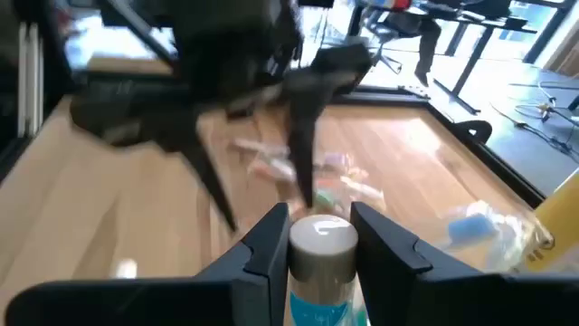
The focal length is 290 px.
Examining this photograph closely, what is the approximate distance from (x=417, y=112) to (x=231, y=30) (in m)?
0.595

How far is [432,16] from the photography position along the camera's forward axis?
90.97 inches

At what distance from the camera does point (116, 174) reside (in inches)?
14.34

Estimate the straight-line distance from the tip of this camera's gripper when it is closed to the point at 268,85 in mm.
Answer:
110

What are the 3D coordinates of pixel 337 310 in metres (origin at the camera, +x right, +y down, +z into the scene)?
(0.013, 0.046, 0.090)

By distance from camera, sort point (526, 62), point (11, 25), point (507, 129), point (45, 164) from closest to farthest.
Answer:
point (45, 164) → point (11, 25) → point (507, 129) → point (526, 62)

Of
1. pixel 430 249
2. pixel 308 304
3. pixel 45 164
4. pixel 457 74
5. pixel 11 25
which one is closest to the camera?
pixel 430 249

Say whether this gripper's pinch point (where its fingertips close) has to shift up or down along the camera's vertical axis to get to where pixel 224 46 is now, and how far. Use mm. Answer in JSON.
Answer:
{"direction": "up", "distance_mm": 84}

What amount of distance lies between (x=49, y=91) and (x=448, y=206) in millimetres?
626

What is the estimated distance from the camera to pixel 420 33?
2.786m

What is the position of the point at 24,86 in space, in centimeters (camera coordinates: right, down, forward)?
(-37.1, -10.4, 39.5)

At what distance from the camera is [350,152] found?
1.619 feet

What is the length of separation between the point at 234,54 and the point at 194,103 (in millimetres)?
39

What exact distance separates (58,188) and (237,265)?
37.6cm

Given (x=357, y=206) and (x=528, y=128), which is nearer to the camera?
(x=357, y=206)

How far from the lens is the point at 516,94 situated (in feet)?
11.448

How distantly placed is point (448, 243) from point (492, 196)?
1.112 ft

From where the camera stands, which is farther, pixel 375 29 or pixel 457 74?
pixel 457 74

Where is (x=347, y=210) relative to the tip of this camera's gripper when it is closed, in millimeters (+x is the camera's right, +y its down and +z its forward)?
(58, 44, 274)

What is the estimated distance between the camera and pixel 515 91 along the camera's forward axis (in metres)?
3.635

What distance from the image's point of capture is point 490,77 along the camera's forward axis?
12.625ft

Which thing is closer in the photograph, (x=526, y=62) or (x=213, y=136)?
(x=213, y=136)

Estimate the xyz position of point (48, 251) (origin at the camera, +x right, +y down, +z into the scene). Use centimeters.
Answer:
(-23.6, 8.5, 27.5)

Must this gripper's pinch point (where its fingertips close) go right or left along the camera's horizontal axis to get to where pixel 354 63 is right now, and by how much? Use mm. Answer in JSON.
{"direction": "right", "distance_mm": 28}

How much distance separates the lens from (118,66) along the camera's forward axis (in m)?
0.558

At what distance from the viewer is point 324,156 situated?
47.2 centimetres
